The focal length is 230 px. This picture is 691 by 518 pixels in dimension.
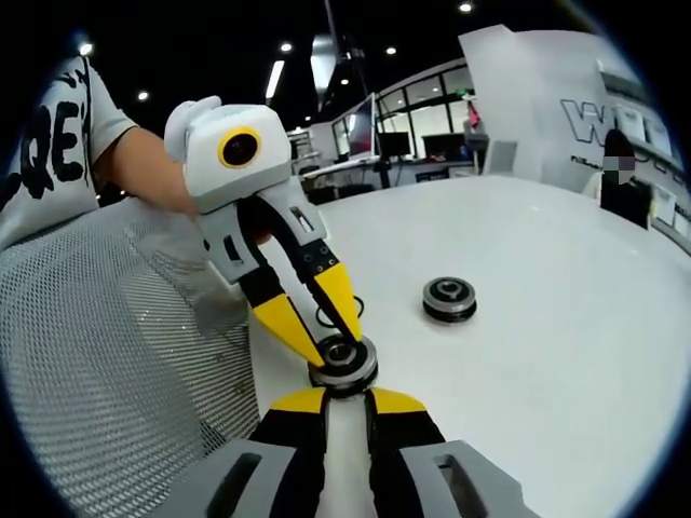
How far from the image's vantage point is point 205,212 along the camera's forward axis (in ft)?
0.423

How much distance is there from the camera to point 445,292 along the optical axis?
15.8 cm

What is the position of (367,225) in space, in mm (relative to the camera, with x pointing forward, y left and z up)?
(394, -35, 88)

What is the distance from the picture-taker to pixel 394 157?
227.1 centimetres

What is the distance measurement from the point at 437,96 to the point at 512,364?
383.4 cm

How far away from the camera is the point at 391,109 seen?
3.379 m

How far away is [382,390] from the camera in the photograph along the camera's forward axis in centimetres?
10.0

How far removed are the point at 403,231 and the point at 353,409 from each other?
0.915ft

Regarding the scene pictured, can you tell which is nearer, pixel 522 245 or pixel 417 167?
pixel 522 245

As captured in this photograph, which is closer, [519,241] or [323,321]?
[323,321]

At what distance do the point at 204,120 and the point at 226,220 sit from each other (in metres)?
0.074

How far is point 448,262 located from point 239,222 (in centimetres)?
21.0

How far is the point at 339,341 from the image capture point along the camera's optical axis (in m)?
0.139

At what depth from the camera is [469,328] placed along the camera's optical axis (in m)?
0.150

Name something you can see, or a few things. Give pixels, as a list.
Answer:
- rubber ring [344, 381]

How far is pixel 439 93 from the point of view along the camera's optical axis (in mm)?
2403

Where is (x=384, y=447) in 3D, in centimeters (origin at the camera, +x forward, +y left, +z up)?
(6.0, -1.2, -5.8)

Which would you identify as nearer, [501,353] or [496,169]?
[501,353]
